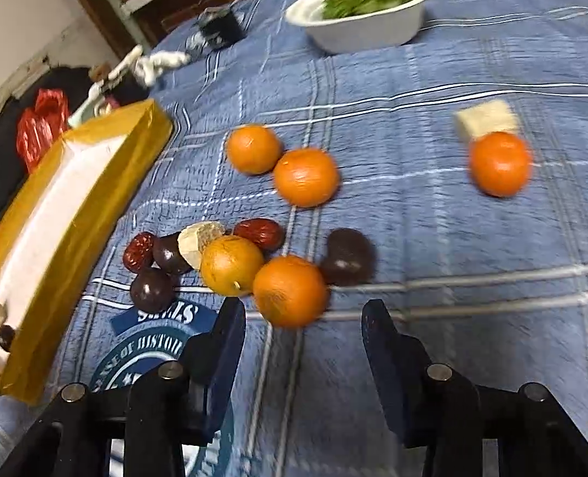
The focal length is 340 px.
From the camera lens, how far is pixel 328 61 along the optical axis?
0.27m

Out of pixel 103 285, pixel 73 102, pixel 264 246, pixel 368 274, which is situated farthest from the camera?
pixel 73 102

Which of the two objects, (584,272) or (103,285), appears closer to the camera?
(584,272)

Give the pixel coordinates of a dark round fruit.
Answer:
[5, 337]

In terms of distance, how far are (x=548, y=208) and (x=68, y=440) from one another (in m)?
0.21

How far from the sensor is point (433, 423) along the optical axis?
0.206ft

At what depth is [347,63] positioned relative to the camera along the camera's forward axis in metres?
0.26

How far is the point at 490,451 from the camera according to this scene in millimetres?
95

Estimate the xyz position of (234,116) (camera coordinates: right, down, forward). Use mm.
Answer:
(-55, -110, 286)

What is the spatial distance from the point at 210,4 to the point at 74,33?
91.1 centimetres

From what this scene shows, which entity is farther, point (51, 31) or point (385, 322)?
point (51, 31)

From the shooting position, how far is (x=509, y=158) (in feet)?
0.45

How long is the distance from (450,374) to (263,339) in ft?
0.34

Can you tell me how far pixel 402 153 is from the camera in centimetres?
19.6

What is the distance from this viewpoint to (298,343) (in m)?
0.15

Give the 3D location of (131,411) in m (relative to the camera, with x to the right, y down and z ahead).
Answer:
(-0.035, 0.038, 0.060)

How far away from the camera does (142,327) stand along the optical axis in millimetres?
195

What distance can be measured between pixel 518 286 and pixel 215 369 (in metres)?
0.13
